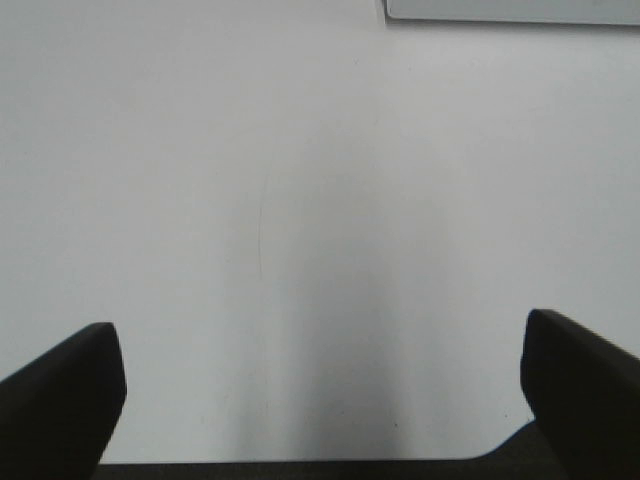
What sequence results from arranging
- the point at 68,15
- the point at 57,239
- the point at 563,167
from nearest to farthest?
1. the point at 57,239
2. the point at 563,167
3. the point at 68,15

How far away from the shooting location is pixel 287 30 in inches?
17.09

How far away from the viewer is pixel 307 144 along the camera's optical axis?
15.32 inches

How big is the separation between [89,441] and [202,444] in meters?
0.22

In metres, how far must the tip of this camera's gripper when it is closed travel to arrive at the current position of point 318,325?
0.21

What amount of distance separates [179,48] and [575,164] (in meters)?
0.34

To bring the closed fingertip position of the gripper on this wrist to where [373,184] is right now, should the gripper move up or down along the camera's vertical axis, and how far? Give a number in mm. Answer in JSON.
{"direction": "up", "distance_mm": 58}

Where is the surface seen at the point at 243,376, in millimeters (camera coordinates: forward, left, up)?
(315, 48, -101)

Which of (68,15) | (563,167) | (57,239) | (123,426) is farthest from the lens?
(68,15)

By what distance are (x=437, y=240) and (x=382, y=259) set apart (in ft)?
0.14

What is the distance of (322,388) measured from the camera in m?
0.31

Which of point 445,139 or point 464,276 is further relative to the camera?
point 445,139

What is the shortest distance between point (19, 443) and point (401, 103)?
1.219 ft

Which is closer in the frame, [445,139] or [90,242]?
[90,242]

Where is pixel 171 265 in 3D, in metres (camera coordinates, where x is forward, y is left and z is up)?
(0.344, 0.102, -0.033)

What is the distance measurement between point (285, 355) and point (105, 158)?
20.1cm

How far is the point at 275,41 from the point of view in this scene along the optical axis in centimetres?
42.9

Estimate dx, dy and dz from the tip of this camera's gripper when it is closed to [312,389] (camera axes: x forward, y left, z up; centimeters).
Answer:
(19.3, 0.4, -7.7)

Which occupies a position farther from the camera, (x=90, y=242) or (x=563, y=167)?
(x=563, y=167)

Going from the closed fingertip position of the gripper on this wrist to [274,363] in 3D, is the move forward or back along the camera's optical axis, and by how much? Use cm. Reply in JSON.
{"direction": "forward", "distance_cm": 19.9}

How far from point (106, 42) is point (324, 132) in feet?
0.66

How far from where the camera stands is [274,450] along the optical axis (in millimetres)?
300

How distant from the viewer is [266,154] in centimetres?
38.4

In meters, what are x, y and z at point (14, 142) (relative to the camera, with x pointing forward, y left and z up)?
(0.378, 0.231, 0.058)

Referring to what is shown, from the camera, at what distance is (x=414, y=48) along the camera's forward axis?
0.43 meters

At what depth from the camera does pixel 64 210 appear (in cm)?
35.7

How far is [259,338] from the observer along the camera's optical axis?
326 mm
